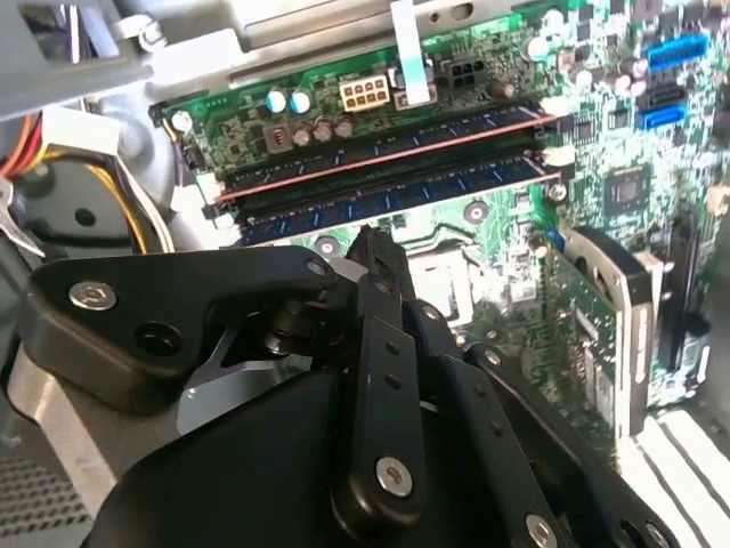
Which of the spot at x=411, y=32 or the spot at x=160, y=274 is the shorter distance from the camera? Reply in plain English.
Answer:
The spot at x=160, y=274 is in front.
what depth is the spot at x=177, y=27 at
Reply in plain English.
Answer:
Its depth is about 19.0 centimetres.
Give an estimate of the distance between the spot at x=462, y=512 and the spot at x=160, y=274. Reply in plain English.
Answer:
Around 6.4 centimetres, point to point.
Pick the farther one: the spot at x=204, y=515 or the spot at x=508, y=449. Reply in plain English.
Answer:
The spot at x=508, y=449 lies farther out.
